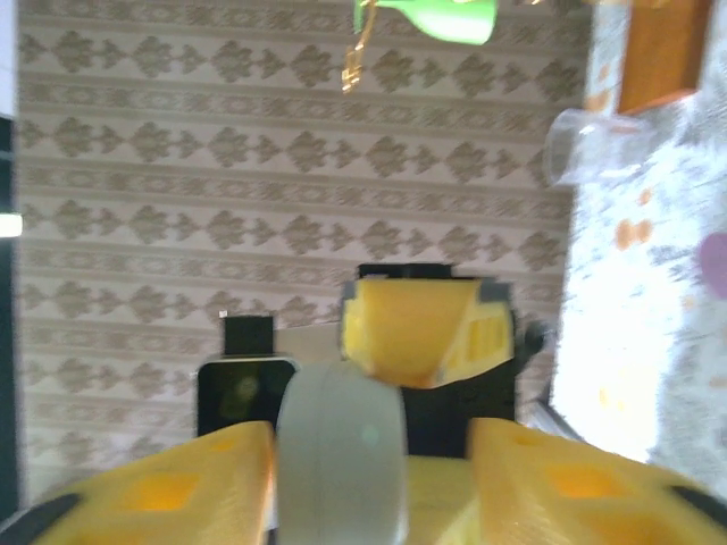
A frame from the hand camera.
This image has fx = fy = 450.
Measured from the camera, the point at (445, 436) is 16.5 centimetres away.
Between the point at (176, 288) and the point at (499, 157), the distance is 60.6 centimetres.
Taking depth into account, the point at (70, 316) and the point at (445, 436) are 84.9 centimetres apart.
